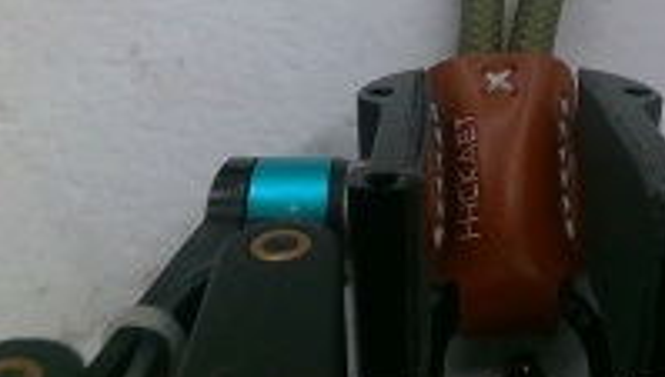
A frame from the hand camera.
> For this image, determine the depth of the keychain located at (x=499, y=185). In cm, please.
8.8 centimeters
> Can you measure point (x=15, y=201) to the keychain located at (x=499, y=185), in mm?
78 millimeters
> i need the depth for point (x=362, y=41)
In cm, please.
12.1 centimeters
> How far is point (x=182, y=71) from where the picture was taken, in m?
0.124 meters
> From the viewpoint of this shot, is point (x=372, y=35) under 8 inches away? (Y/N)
Y
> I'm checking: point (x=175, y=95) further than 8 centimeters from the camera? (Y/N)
Y
